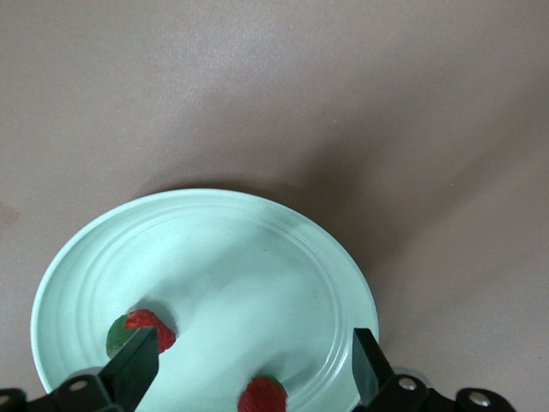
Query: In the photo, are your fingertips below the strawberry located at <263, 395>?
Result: No.
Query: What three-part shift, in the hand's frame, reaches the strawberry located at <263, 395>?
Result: Right 0.002 m, down 0.062 m, forward 0.044 m.
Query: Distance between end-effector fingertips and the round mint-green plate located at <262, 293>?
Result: 0.043 m.
